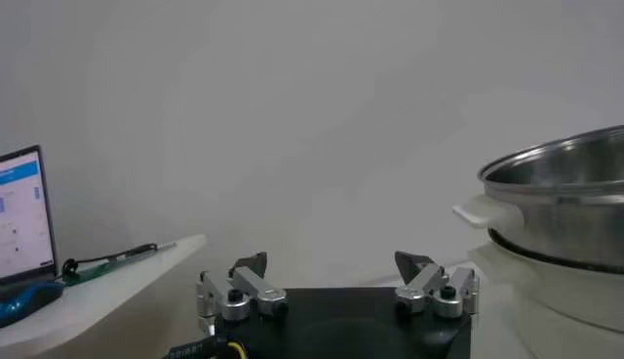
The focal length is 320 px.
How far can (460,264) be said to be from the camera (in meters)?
0.66

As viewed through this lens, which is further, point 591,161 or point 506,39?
point 506,39

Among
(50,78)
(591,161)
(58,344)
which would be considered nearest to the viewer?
(58,344)

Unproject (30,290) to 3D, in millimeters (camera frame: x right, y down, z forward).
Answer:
(-352, 133, 393)

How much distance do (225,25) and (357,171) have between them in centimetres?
39.7

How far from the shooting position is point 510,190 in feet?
1.00

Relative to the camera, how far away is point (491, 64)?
1.967 ft

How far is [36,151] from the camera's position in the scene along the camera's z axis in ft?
2.00

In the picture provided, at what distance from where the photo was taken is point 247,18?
2.096 ft

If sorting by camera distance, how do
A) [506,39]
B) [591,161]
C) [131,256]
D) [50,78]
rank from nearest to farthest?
[591,161], [131,256], [506,39], [50,78]

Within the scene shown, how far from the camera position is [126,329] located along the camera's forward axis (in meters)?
0.76

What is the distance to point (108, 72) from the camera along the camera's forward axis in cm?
68.3

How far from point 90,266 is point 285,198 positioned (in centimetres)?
36.4

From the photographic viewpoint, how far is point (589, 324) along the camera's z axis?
27.9 centimetres

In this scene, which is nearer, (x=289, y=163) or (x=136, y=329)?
(x=289, y=163)

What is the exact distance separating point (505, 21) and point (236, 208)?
64.0 cm

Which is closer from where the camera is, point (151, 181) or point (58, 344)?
point (58, 344)

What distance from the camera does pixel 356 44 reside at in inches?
24.49

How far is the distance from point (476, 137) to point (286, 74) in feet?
1.29

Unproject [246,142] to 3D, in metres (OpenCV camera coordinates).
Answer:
(-0.144, -0.082, 0.669)

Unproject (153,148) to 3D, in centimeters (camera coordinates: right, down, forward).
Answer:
(-35.1, -7.3, 69.3)

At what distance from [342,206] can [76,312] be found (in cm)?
46.1

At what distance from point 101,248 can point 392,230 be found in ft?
2.18
